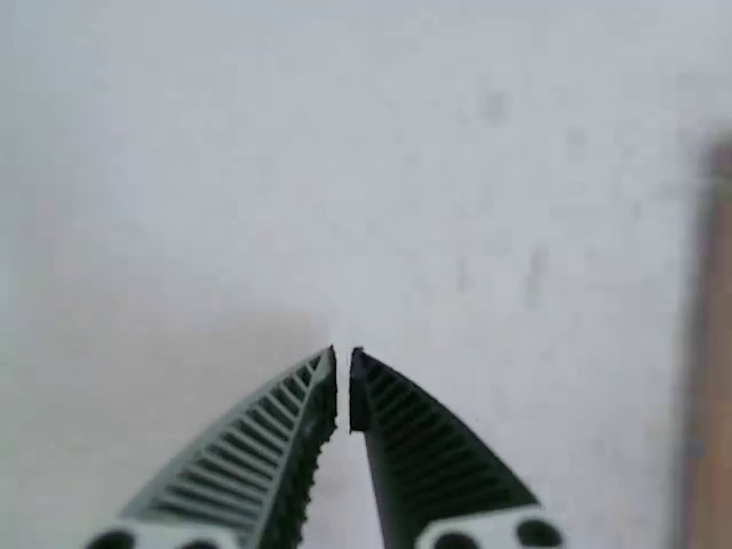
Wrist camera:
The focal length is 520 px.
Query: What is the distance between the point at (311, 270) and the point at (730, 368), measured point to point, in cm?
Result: 11.6 cm
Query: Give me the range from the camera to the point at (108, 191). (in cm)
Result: 14.3 cm
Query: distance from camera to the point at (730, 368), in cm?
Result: 13.9 cm
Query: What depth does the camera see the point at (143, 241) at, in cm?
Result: 14.3 cm
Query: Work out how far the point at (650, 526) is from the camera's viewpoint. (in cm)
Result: 13.9 cm
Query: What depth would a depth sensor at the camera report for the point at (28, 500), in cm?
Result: 14.2 cm
